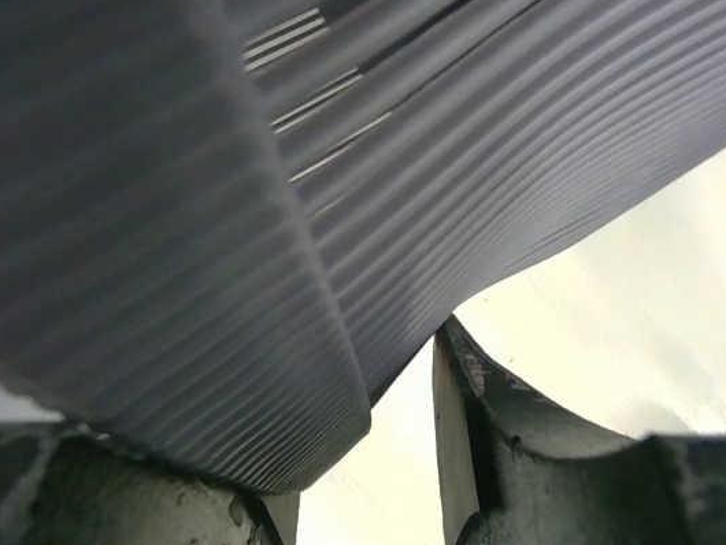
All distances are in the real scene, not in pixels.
Straight-line distance, the spot at (x=489, y=526) to the spot at (x=721, y=375): 48.2 centimetres.
Of the two, the spot at (x=471, y=466) and the spot at (x=678, y=223), the farther is the spot at (x=678, y=223).
Seen from the camera, of the spot at (x=489, y=526) and the spot at (x=495, y=301) the further one is the spot at (x=495, y=301).
The z-distance from the camera to the spot at (x=721, y=375) is 45.1 centimetres.
In this image, the depth of the spot at (x=460, y=462) is roughly 9.3 centimetres.
